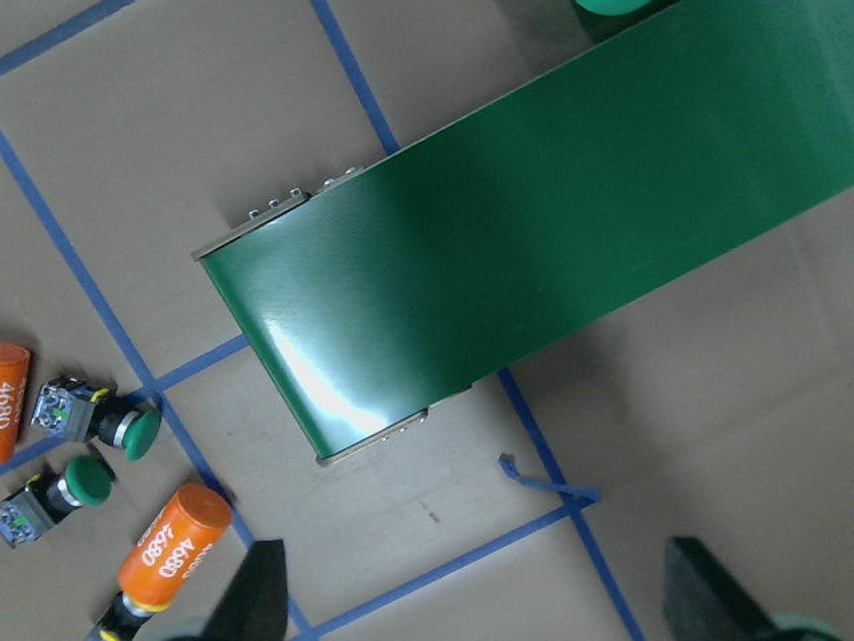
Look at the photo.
Expressed in the hand's own frame, the displacement to the long dark green conveyor belt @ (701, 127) is 15.1 centimeters right, 15.3 centimeters up and 22.9 centimeters forward.
